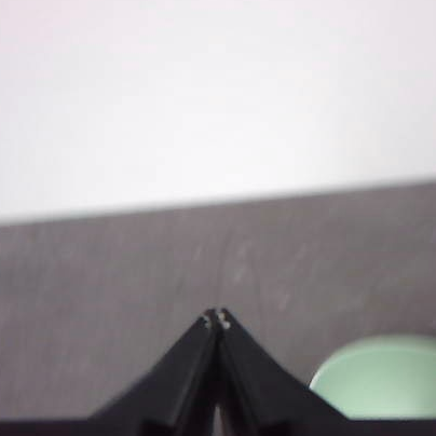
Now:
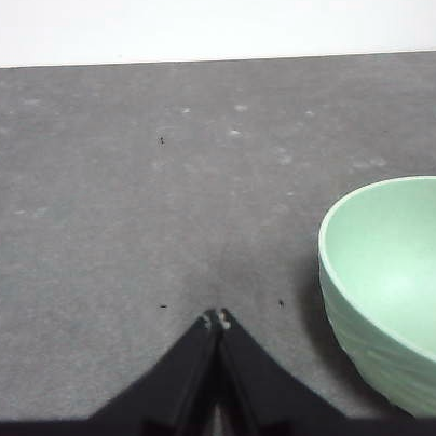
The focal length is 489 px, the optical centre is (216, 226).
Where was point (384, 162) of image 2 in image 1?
[362, 304]
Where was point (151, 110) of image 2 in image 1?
[168, 257]
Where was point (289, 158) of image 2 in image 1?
[284, 301]
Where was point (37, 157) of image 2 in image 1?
[76, 309]
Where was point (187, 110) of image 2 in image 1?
[198, 255]
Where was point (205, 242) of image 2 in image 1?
hidden
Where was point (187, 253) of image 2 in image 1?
hidden
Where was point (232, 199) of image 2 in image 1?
hidden
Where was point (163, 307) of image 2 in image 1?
out of view
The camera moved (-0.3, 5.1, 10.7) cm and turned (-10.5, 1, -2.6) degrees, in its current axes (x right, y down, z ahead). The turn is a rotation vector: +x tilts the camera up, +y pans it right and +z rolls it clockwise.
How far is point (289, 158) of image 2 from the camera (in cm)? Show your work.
In image 1: (284, 301)
Lens distortion: small
Corrected for the turn = (284, 301) rotated by (10.5, -1, 2.6) degrees = (273, 214)
Shift in y = 214 − 158 = 56 px
Pixels from centre = 214 − 226 = -12 px
Depth = (focal length × move down − pixels from centre × move ahead) ÷ shift = (489 × 5.1 − (-12) × 10.7) ÷ 56 = (2493.9 − (-128.4)) ÷ 56 = 2622.3 ÷ 56 = 46.8 cm
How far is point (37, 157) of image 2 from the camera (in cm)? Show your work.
In image 1: (76, 309)
Lens distortion: small
Corrected for the turn = (76, 309) rotated by (10.5, -1, 2.6) degrees = (67, 212)
Shift in y = 212 − 157 = 55 px
Pixels from centre = 212 − 226 = -14 px
Depth = (focal length × move down − pixels from centre × move ahead) ÷ shift = (489 × 5.1 − (-14) × 10.7) ÷ 55 = (2493.9 − (-149.8)) ÷ 55 = 2643.7 ÷ 55 = 48.1 cm
